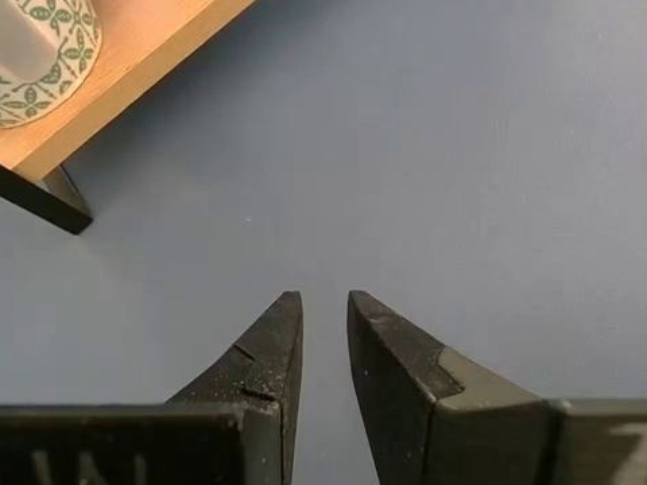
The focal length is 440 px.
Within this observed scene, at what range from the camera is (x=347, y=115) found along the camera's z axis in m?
0.18

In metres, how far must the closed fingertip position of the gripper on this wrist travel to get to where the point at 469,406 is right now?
0.05

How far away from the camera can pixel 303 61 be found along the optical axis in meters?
0.20

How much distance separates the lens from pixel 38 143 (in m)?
0.16

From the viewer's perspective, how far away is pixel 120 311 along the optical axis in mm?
173

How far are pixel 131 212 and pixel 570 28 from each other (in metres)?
0.20

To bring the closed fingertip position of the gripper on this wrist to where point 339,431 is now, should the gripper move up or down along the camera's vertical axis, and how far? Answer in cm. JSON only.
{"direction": "down", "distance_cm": 4.0}

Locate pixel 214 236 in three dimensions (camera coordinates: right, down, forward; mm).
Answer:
(-45, -2, 177)

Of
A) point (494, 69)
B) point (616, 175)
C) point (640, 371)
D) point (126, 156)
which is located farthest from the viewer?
point (126, 156)

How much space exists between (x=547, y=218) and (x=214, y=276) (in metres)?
0.12

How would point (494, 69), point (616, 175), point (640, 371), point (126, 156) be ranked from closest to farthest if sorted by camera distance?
point (640, 371) → point (616, 175) → point (494, 69) → point (126, 156)

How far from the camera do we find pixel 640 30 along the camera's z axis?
167mm

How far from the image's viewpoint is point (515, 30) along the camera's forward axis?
181 millimetres

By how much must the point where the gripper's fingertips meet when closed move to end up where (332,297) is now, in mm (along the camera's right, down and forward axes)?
(0, 0, 45)

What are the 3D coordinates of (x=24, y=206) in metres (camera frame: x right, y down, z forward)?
(-0.125, -0.015, 0.173)

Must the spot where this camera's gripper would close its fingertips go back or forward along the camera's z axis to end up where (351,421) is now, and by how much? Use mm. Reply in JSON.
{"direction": "forward", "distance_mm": 27}

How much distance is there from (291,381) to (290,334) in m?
0.01

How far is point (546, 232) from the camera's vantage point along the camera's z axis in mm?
146

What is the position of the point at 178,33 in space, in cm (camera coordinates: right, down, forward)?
(-5.8, -8.4, 17.0)

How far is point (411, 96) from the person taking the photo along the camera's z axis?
7.10 inches

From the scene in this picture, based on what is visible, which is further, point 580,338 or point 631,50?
point 631,50

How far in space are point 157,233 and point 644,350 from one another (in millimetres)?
174

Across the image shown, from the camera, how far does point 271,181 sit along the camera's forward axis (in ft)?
0.59

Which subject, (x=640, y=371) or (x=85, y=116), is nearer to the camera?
(x=640, y=371)

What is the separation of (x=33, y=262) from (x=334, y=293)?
0.482 ft

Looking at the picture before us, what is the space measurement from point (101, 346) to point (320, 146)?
120 millimetres
